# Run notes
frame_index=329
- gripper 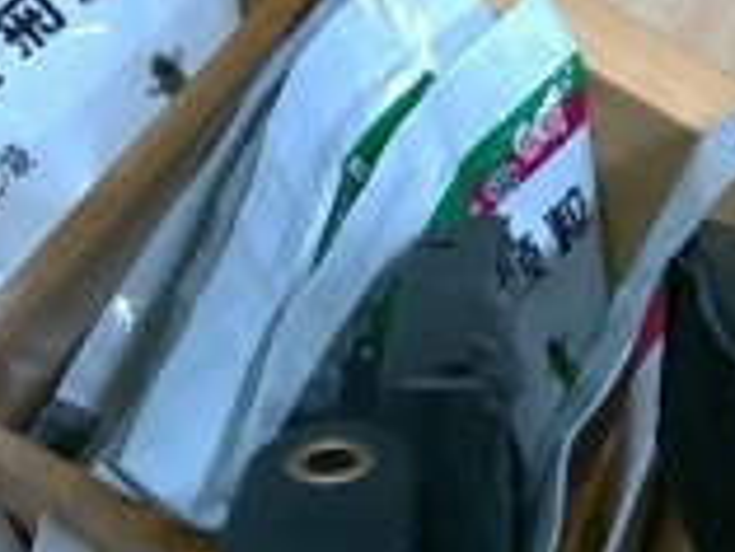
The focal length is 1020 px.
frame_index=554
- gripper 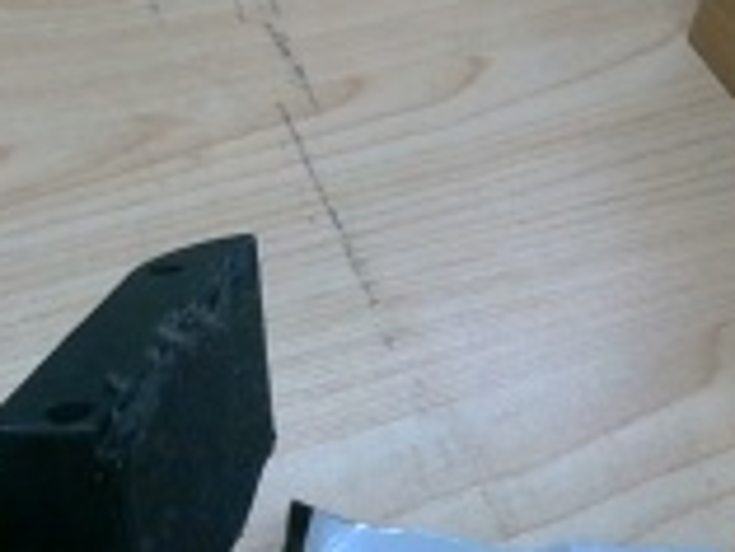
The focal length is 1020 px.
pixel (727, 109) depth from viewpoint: 26.0 cm
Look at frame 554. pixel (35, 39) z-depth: 26.4 cm
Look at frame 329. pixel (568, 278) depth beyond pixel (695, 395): 3.1 cm
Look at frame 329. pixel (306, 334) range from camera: 9.3 cm
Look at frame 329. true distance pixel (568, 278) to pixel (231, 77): 4.3 cm
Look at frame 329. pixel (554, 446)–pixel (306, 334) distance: 2.4 cm
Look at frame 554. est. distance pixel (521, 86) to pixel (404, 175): 4.5 cm
